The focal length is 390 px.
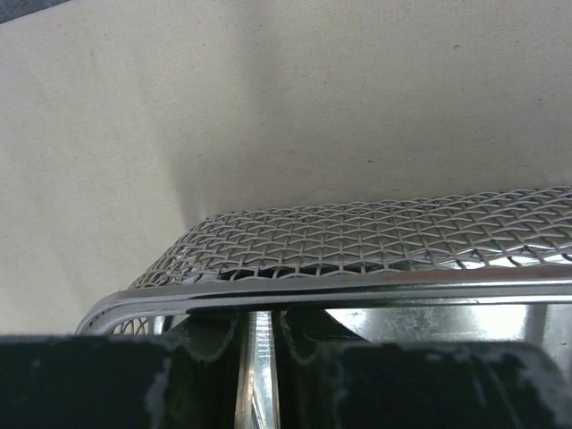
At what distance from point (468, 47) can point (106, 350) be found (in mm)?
128

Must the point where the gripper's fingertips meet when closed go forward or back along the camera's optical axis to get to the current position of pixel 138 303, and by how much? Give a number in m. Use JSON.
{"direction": "back", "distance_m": 0.061}

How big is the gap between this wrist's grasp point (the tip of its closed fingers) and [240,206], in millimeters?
24

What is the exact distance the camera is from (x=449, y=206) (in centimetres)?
12.3

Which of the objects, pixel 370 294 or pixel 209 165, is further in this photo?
pixel 209 165

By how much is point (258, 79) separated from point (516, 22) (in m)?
0.078

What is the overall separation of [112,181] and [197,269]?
0.079m

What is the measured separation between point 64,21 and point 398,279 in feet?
0.460

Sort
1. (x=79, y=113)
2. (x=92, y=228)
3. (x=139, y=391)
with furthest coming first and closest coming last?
(x=92, y=228), (x=79, y=113), (x=139, y=391)

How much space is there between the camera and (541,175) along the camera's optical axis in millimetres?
131

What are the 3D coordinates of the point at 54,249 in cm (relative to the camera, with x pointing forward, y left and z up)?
(17.3, 10.8, -1.6)

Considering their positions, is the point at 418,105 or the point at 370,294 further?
the point at 418,105

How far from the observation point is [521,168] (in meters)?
0.131

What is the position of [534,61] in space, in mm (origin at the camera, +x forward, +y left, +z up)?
(118, -74, 46)

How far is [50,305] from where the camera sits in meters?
0.187

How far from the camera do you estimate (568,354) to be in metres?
0.150

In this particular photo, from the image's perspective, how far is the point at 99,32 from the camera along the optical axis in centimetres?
13.2

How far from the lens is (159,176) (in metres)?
0.151

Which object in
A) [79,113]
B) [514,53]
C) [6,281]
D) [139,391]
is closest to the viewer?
[139,391]

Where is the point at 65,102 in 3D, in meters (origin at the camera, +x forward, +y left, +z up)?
(0.144, 0.085, 0.043)

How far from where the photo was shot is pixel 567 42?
0.115 meters

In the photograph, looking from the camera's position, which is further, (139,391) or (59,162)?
(59,162)

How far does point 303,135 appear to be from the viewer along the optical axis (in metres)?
0.137

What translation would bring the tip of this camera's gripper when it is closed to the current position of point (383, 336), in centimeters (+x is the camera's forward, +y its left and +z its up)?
(0.5, -4.8, -2.9)

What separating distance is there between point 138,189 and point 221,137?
0.140 ft

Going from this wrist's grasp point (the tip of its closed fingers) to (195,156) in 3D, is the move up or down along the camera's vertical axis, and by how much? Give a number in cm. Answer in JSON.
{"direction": "up", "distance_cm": 4.1}

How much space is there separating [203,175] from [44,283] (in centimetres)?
10.5
